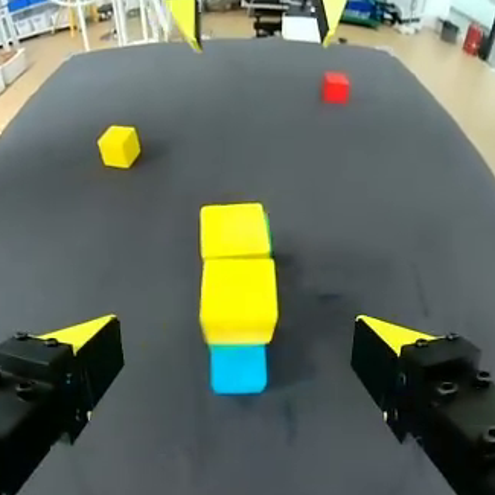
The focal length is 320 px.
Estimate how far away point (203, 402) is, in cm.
17.1
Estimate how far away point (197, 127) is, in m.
0.361
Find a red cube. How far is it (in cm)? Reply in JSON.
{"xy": [335, 81], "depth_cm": 39.0}
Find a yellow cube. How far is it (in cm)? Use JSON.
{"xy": [236, 309], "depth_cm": 12.4}
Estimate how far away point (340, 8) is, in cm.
18.5
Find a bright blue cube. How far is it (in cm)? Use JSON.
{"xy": [236, 367], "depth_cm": 16.0}
